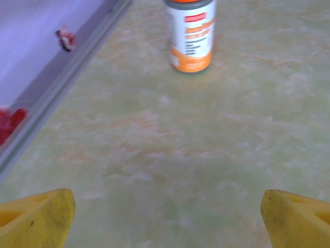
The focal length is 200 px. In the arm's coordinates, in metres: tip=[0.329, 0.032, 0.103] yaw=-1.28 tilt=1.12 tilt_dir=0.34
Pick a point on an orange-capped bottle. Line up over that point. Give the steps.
Orange-capped bottle: pixel (190, 36)
Where the gripper would land: (178, 221)
Error right in the image ~ 0.019 m
Error up in the image ~ 0.170 m
Image right, in the arm's axes = (cos(yaw), sin(yaw)) = (cos(-1.28), sin(-1.28)) = (0.287, -0.958)
Image up, in the arm's axes = (-sin(yaw), cos(yaw)) = (0.958, 0.287)
Move = error right * image right + error up * image up = 0.019 * (0.287, -0.958) + 0.170 * (0.958, 0.287) = (0.168, 0.031) m
Target = tip + move = (0.329, 0.032) + (0.168, 0.031) = (0.497, 0.063) m
Distance to move = sqrt(0.168**2 + 0.031**2) = 0.171 m
Lined up before the move (within 0.02 m)? 0.171 >= 0.02, so no
